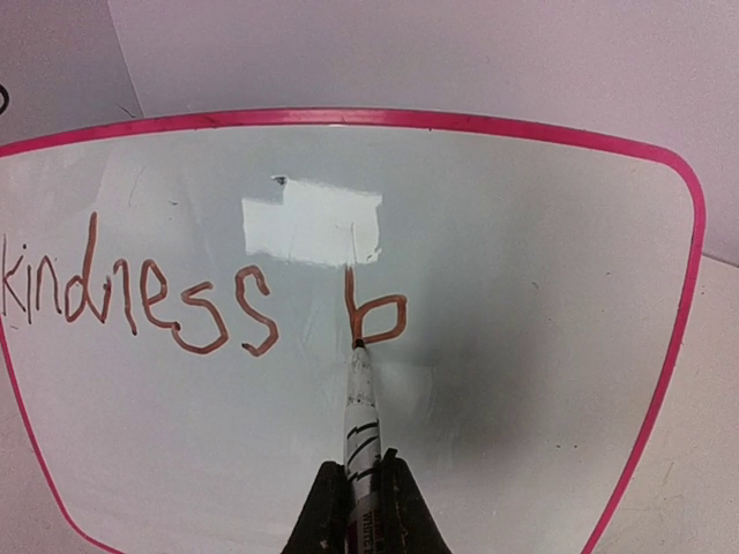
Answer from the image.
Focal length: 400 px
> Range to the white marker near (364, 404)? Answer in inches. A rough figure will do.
4 inches
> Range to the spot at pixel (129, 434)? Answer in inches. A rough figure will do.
7 inches
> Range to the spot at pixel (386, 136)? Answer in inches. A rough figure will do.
5 inches
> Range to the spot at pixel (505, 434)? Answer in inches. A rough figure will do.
6 inches
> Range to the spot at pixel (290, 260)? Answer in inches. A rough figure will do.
5 inches
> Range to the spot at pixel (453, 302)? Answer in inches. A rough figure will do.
5 inches
